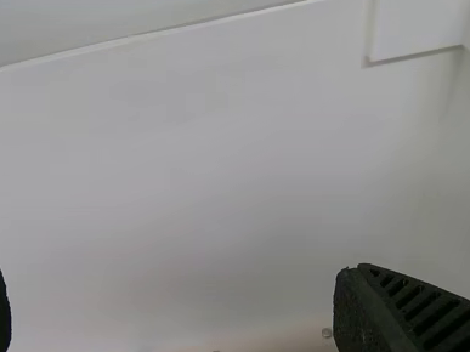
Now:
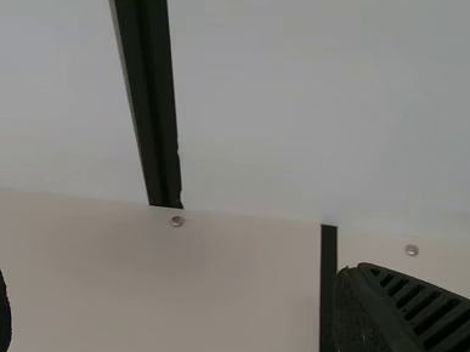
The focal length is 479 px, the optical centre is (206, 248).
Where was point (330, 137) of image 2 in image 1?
[93, 303]
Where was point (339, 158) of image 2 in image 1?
[112, 313]
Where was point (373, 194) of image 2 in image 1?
[159, 326]
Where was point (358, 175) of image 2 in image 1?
[137, 318]
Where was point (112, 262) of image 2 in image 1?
out of view
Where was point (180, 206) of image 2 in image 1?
out of view
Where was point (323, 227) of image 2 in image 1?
out of view
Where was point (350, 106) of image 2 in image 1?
[89, 282]
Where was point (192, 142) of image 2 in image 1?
out of view
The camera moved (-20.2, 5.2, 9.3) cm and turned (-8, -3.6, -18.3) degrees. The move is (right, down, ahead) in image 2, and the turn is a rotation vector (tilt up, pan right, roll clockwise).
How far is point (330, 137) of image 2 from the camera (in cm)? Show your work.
Match in image 1: (93, 303)
Lens distortion: small
With the camera's turn undone = (93, 303) rotated by (8, 3.6, 18.3) degrees = (123, 204)
Shift in x = 123 − 330 = -207 px
Pixels from centre = 123 − 206 = -83 px
Depth = (focal length × move right − pixels from centre × move ahead) ÷ shift = (479 × (-20.2) − (-83) × 9.3) ÷ (-207) = (-9675.8 − (-771.9)) ÷ (-207) = -8903.9 ÷ (-207) = 43.0 cm
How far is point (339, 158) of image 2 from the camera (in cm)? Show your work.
Match in image 1: (112, 313)
Lens distortion: small
With the camera's turn undone = (112, 313) rotated by (8, 3.6, 18.3) degrees = (138, 219)
Shift in x = 138 − 339 = -201 px
Pixels from centre = 138 − 206 = -68 px
Depth = (focal length × move right − pixels from centre × move ahead) ÷ shift = (479 × (-20.2) − (-68) × 9.3) ÷ (-201) = (-9675.8 − (-632.4)) ÷ (-201) = -9043.4 ÷ (-201) = 45.0 cm
